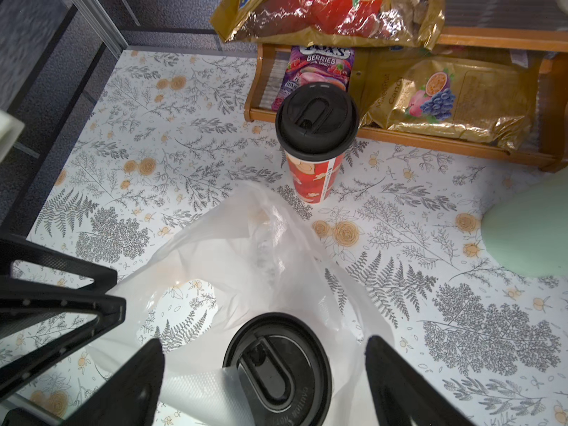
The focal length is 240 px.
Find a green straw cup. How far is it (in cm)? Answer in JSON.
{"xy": [539, 229], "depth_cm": 26.8}
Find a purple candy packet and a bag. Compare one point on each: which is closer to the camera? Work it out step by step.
Purple candy packet: at (316, 64), depth ≈ 43.8 cm
Bag: at (305, 22), depth ≈ 27.5 cm
Depths: 27.5 < 43.8
Answer: bag
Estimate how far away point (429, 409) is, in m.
0.062
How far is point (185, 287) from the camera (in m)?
0.402
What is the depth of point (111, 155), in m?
0.516
